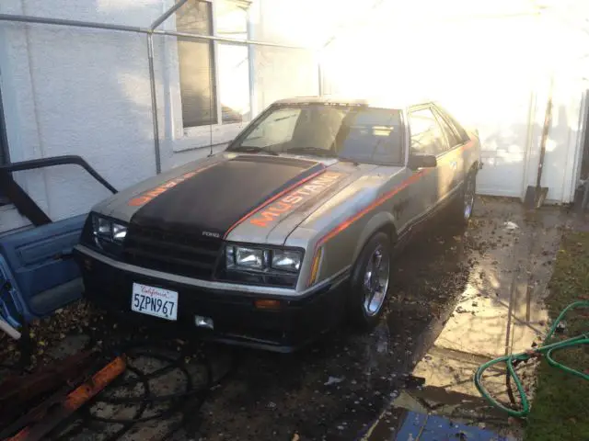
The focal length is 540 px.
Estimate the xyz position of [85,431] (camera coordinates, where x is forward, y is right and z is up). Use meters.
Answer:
(2.89, -1.11, -1.12)

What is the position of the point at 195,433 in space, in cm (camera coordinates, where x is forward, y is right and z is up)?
(288, -52, -113)

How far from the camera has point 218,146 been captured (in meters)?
6.79

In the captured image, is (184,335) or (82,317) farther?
(82,317)

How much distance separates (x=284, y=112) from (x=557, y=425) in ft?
11.1

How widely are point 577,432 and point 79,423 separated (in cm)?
266

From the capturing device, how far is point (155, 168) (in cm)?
576

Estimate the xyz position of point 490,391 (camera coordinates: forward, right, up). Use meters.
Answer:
(3.25, 1.17, -1.02)

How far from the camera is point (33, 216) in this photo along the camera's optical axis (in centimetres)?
450

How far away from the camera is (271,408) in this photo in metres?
3.10

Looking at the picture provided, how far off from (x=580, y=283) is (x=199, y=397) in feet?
11.7

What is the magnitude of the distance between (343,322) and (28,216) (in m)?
2.71

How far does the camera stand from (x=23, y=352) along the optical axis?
370cm

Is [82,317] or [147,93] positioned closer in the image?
[82,317]

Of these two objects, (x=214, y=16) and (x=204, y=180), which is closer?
(x=204, y=180)

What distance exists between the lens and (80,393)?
296cm

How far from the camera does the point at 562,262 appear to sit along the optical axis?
541 centimetres

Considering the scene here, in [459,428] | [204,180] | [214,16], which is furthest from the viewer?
[214,16]

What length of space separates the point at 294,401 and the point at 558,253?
150 inches

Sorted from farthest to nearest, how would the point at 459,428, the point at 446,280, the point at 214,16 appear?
the point at 214,16 > the point at 446,280 > the point at 459,428

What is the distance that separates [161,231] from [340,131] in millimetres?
1921

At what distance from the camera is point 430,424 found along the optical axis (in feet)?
9.61

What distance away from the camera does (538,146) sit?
7574 mm
